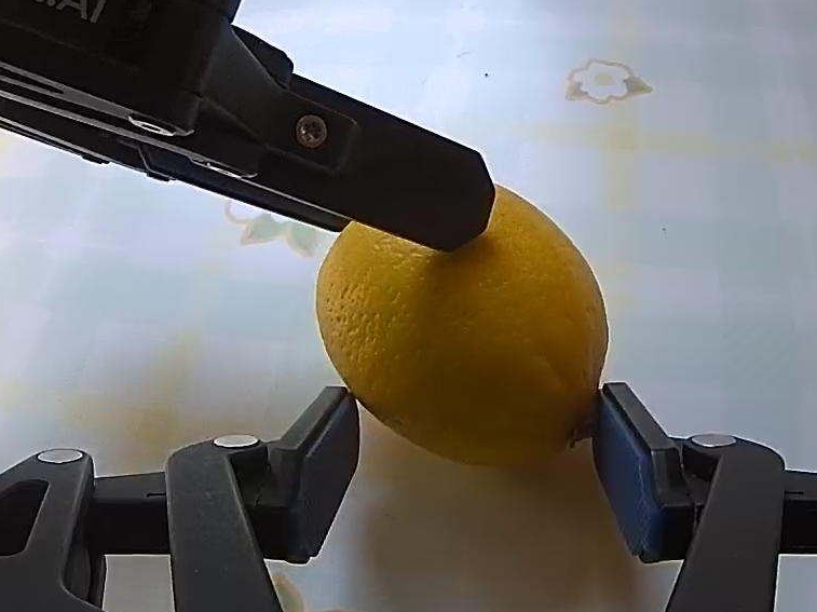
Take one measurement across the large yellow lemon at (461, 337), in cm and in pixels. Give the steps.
True span ≈ 4.7 cm
Opposite edges: (336, 367), (603, 305)
Apparent span = √((603 − 336)² + (367 − 305)²) = 274 px
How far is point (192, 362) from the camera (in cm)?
20.1
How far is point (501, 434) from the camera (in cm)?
12.9
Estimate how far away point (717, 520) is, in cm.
7.8
